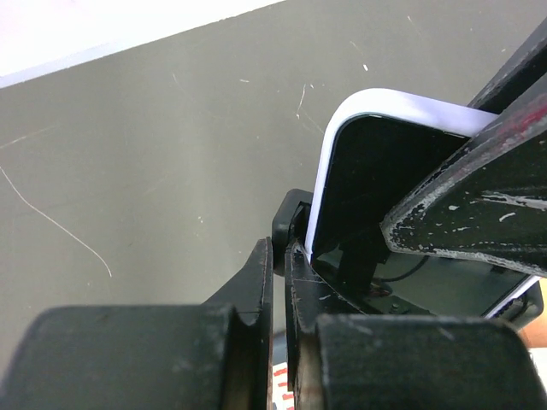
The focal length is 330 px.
When pixel (491, 166) and pixel (399, 296) are compared by distance to the camera, the closer is pixel (491, 166).
Pixel (209, 82) has a depth from the camera of 391 mm.
A string stretched from pixel (8, 253) to pixel (491, 166) would measure 479 mm.
Subtracting the depth of pixel (241, 257) from that of pixel (73, 136) gives 61 mm.
